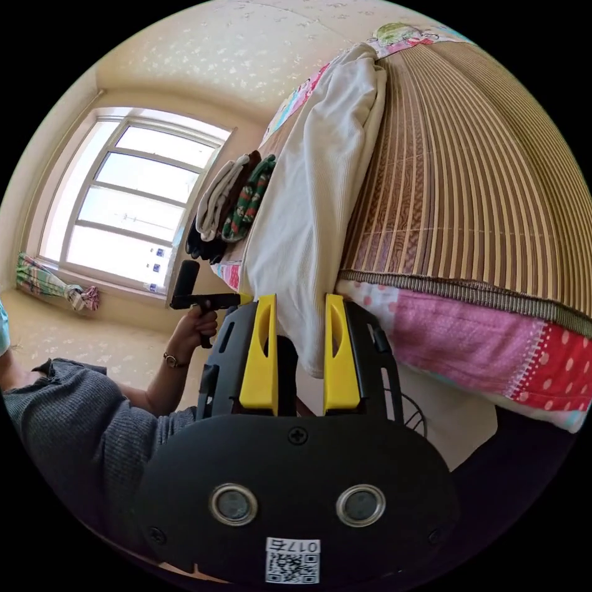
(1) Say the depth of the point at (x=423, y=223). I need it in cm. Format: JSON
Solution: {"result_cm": 10.2}
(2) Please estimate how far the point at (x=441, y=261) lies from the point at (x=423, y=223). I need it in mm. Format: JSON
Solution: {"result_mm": 34}
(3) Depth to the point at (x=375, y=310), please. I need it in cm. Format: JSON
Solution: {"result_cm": 13.3}
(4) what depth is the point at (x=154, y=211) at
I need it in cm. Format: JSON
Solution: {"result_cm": 112.4}
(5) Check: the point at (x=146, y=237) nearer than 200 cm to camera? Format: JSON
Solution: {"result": true}
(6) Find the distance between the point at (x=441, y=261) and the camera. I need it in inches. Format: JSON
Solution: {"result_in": 3.5}
